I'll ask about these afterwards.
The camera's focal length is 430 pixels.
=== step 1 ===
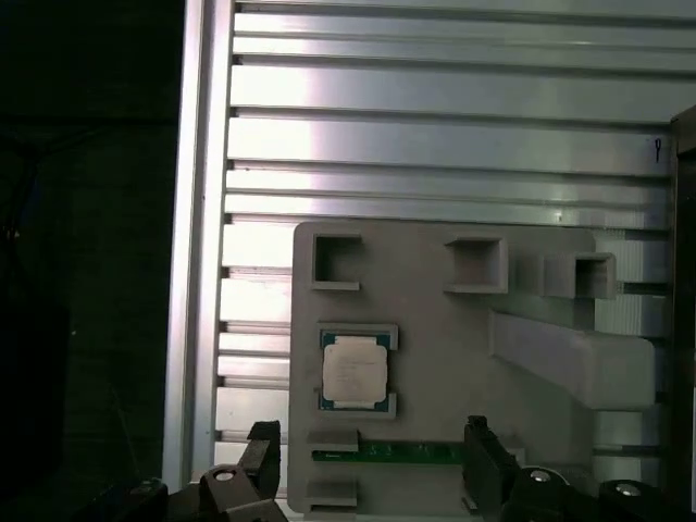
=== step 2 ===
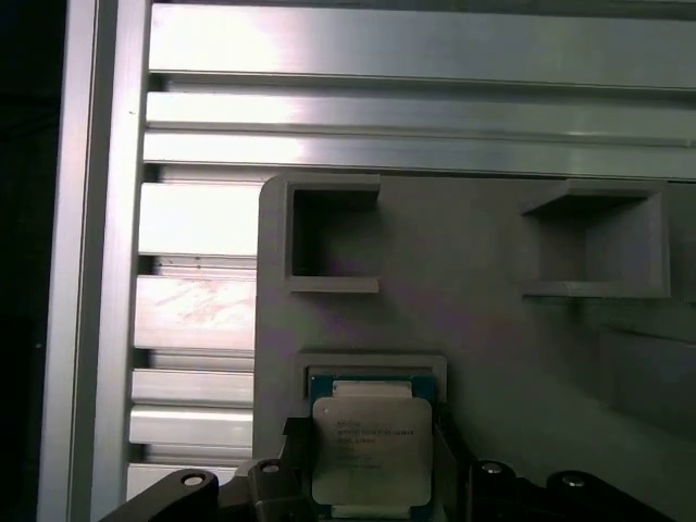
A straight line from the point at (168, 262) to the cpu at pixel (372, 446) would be 11 cm long.
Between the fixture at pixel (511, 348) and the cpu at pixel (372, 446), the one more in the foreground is the cpu.
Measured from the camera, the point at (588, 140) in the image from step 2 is 19 cm away.
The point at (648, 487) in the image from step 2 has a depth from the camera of 17 cm.
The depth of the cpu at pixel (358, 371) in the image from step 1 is 29 cm.
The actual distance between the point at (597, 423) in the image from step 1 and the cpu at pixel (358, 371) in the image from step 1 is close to 18 cm.
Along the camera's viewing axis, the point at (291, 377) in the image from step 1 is 31 cm out.
